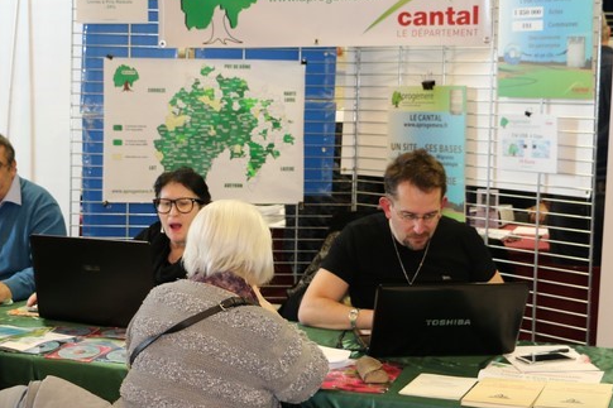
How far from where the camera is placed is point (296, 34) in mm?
4391

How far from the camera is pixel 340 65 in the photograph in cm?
488

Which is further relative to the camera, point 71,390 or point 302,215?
point 302,215

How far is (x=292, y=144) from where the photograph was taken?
14.9 ft

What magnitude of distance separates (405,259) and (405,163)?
352mm

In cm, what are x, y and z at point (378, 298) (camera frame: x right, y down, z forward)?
(18, 24, 269)

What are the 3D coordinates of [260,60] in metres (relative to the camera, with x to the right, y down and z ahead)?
(-0.20, -0.62, 4.54)

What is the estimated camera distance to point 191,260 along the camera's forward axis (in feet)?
7.92

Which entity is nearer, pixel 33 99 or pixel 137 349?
pixel 137 349

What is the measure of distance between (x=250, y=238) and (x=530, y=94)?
6.42 feet

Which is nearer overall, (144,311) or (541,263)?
(144,311)

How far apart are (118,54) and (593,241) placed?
7.36 feet

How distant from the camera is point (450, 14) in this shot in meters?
4.18

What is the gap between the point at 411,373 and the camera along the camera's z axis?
106 inches

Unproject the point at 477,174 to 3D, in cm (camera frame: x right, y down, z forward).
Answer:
(71, -12, 442)

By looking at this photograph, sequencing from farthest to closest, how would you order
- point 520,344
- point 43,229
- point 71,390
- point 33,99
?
point 33,99 → point 43,229 → point 520,344 → point 71,390

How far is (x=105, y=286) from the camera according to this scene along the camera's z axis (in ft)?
10.2

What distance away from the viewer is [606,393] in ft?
8.27

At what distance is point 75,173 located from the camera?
527 cm

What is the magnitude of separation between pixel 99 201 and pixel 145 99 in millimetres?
527

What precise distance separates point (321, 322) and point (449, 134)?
1370 mm

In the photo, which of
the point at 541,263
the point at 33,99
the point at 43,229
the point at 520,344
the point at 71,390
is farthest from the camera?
the point at 33,99

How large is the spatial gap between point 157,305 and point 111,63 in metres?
2.45
